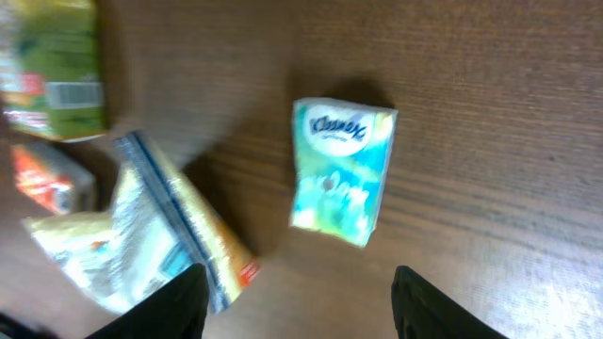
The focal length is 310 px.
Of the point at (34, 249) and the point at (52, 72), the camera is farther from the point at (34, 249).
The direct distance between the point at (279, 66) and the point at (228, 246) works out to 12.1cm.
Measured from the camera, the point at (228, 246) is 20.4cm away.
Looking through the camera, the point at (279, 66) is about 18.9cm away.
